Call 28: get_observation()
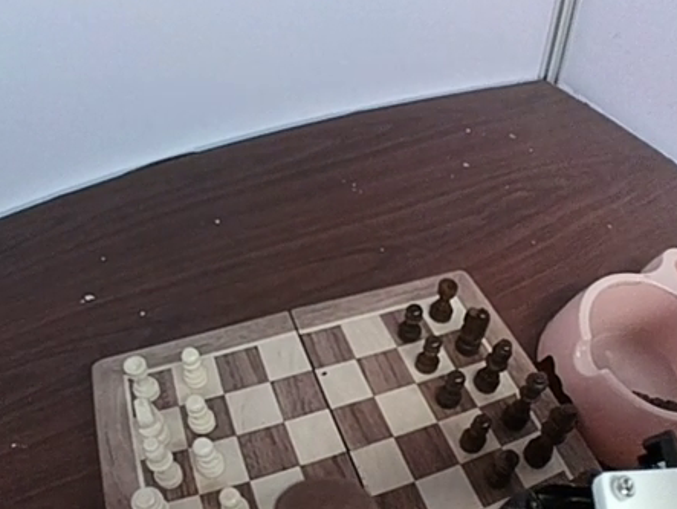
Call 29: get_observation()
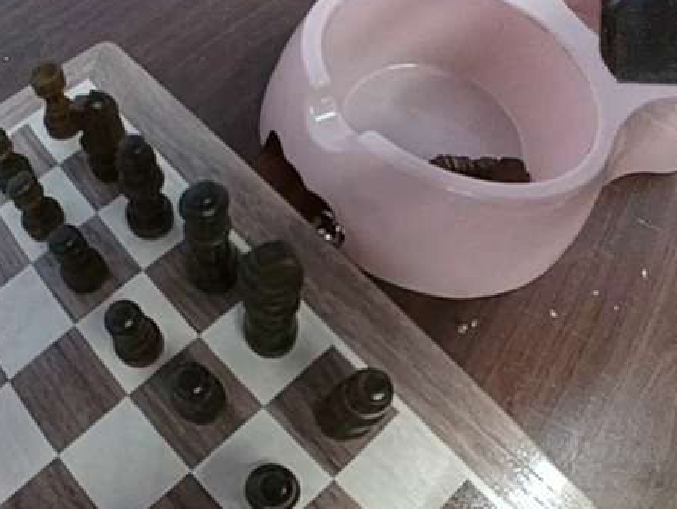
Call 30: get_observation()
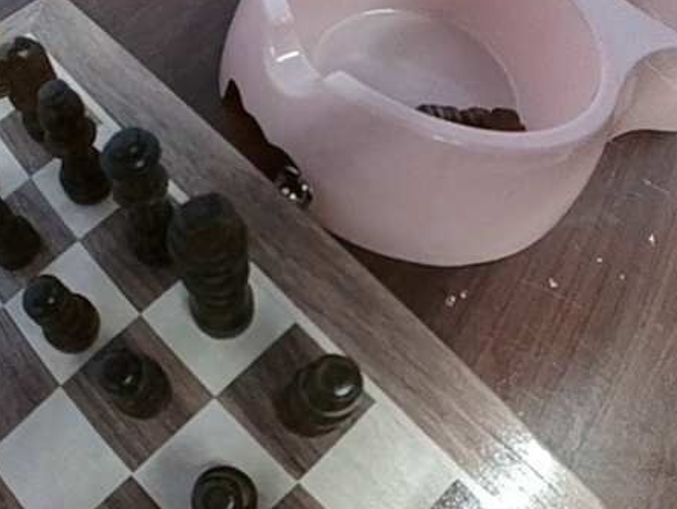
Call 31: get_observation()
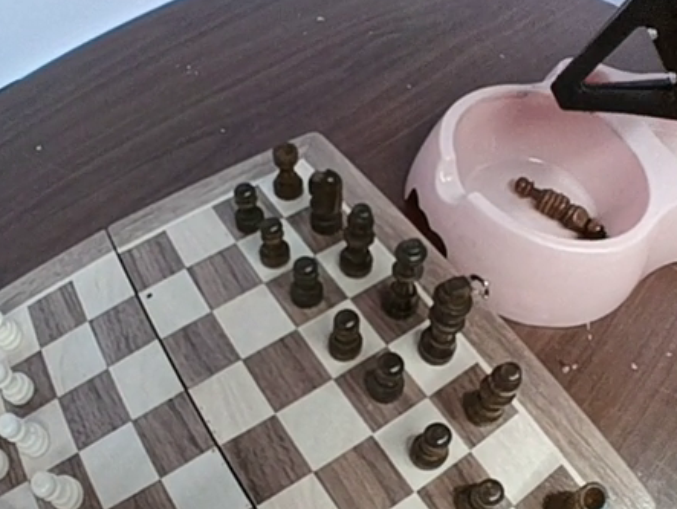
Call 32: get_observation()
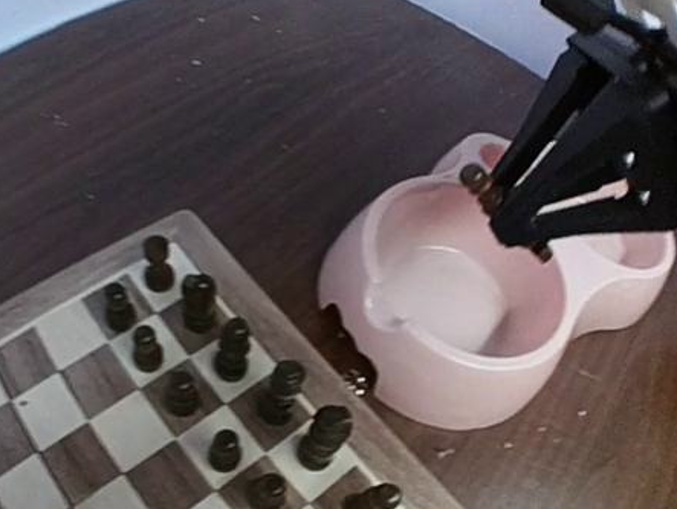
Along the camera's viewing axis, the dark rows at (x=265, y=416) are 22.9 centimeters out.
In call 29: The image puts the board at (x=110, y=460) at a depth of 13.5 centimeters.
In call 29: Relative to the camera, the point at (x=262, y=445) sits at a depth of 14.5 centimeters.
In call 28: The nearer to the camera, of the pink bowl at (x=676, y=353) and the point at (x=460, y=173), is the pink bowl at (x=676, y=353).
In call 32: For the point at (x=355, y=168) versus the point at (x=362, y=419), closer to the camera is the point at (x=362, y=419).
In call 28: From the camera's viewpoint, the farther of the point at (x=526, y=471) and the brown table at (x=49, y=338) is the brown table at (x=49, y=338).
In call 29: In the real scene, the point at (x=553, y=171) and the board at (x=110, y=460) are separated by 21.2 centimeters, point to point.
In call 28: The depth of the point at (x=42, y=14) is 41.1 centimeters.
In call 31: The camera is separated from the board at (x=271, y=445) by 20.4 centimeters.
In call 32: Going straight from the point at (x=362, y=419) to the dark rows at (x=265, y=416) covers 4.9 centimeters.
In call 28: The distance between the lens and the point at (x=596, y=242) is 47.6 centimeters.
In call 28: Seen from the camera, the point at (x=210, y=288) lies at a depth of 40.8 centimeters.
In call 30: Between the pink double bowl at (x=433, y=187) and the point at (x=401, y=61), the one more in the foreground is the pink double bowl at (x=433, y=187).
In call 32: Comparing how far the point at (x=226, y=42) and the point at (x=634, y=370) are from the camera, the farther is the point at (x=226, y=42).
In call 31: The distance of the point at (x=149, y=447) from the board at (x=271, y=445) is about 5.4 centimeters.
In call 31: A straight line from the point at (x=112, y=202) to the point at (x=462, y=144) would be 22.8 centimeters long.
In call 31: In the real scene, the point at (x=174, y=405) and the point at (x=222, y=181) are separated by 13.7 centimeters, point to point.
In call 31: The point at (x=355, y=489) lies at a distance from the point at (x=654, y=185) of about 23.5 centimeters.
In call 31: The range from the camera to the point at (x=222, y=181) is 29.5 centimeters.
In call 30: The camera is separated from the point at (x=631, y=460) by 16.0 centimeters.
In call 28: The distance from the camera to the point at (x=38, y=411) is 31.0 centimeters.
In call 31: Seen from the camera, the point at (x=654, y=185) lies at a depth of 26.2 centimeters.
